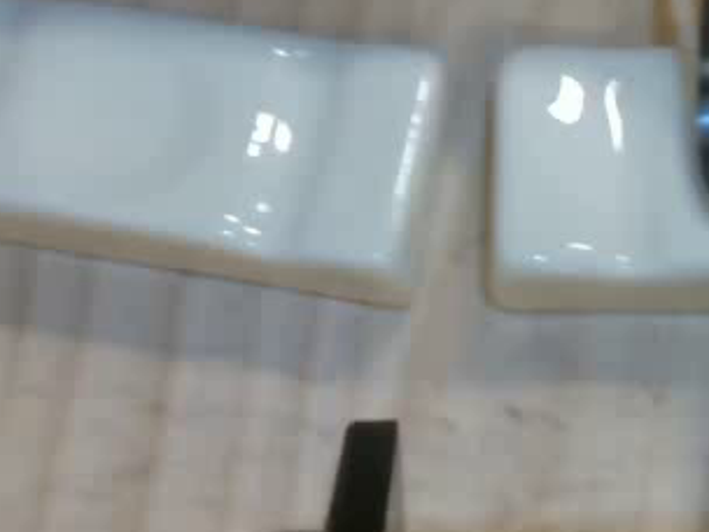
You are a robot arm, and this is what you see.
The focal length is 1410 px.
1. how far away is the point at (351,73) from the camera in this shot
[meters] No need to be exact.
about 0.24 m
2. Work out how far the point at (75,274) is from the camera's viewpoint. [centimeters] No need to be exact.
about 26 cm
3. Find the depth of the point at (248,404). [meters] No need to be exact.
about 0.25 m
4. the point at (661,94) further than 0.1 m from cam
yes
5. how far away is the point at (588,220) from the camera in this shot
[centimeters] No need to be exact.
about 23 cm
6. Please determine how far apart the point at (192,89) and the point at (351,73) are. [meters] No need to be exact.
about 0.03 m
